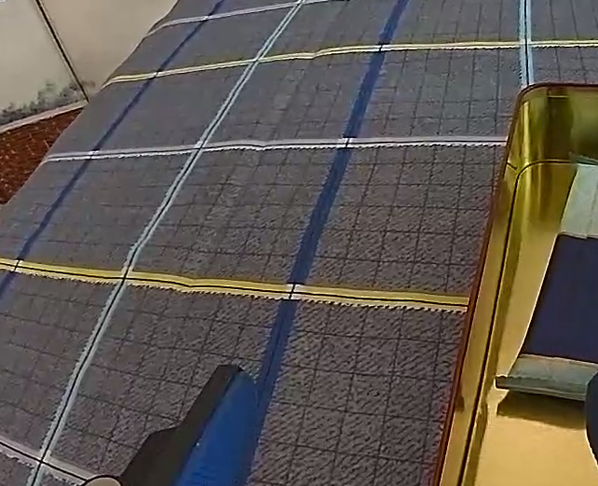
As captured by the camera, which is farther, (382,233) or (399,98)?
(399,98)

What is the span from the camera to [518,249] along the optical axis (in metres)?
0.232

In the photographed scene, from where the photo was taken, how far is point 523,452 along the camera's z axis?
178 mm

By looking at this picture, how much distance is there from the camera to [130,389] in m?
0.253

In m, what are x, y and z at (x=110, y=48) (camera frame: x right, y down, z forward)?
(-0.400, -0.386, 1.086)

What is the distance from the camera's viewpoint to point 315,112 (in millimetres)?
362

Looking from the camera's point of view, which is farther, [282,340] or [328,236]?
[328,236]

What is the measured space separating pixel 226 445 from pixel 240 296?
170 mm

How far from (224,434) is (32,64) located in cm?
133.6

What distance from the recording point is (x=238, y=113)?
390mm

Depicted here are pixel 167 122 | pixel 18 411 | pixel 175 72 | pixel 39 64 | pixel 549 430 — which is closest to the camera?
pixel 549 430

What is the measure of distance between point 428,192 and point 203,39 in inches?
12.69

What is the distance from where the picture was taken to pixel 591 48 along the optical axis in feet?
1.080

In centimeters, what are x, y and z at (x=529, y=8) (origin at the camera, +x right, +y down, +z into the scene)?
(17.0, -18.1, 38.7)

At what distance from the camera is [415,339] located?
0.226m

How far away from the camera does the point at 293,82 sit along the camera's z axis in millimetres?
399

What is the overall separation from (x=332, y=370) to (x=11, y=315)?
210 mm

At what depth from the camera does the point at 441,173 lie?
0.287 m

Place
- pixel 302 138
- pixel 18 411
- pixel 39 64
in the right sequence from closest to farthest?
pixel 18 411 → pixel 302 138 → pixel 39 64

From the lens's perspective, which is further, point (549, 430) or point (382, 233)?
point (382, 233)

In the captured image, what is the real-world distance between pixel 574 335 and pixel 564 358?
0.010 m

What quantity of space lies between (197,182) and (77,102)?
3.509ft

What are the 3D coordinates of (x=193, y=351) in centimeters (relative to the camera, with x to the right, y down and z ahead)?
(-4.9, 4.9, 25.7)
